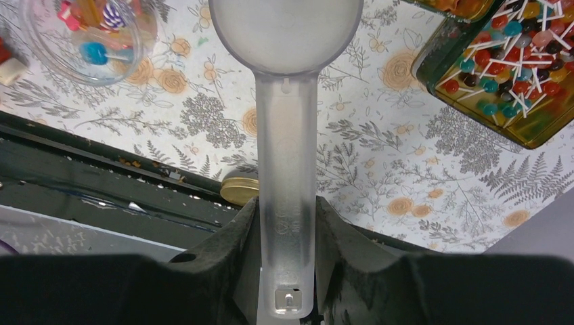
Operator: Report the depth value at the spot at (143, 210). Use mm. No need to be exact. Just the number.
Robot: 429
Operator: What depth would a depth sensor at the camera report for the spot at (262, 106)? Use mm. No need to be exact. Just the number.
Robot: 110
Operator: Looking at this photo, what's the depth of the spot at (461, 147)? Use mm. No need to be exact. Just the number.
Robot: 396
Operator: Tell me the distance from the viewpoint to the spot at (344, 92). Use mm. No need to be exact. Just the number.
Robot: 338
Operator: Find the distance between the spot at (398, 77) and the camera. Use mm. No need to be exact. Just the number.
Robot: 331
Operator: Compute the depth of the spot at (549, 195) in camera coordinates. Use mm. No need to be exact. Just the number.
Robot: 465
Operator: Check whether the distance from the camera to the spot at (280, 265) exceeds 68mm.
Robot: Yes
